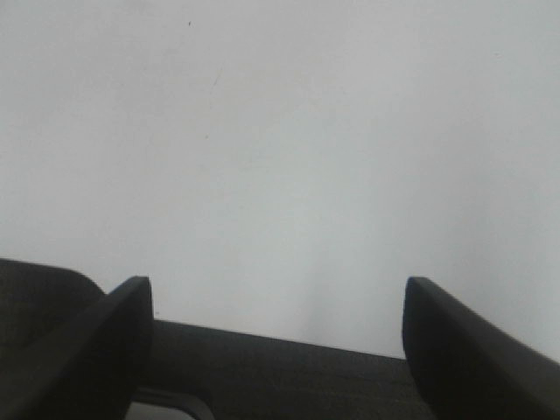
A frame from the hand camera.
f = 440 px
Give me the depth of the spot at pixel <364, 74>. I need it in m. Roughly 0.361 m from the viewpoint.
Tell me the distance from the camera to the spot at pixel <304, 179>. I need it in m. It's roughly 0.336 m from the lens.
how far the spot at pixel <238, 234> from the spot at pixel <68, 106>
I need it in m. Approximately 0.167 m.
